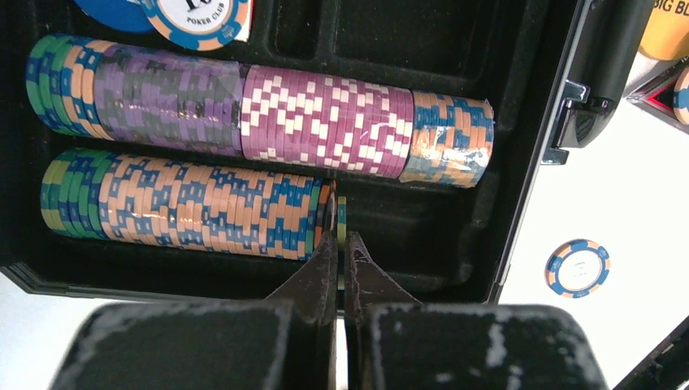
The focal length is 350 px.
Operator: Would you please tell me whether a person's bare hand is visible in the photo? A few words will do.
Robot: No, none is visible.
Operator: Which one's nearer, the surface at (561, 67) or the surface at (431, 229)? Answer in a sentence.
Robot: The surface at (561, 67) is the nearer one.
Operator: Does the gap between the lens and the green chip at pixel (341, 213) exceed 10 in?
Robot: Nope.
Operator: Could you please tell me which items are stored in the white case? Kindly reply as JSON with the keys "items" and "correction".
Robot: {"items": "poker chips", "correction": "The case is black, not white."}
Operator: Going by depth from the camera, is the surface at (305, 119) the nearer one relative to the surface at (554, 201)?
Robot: Yep.
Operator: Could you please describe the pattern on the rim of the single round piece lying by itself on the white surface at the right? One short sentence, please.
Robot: Its rim has alternating blue and orange sections.
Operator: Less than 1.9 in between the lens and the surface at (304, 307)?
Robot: Nope.
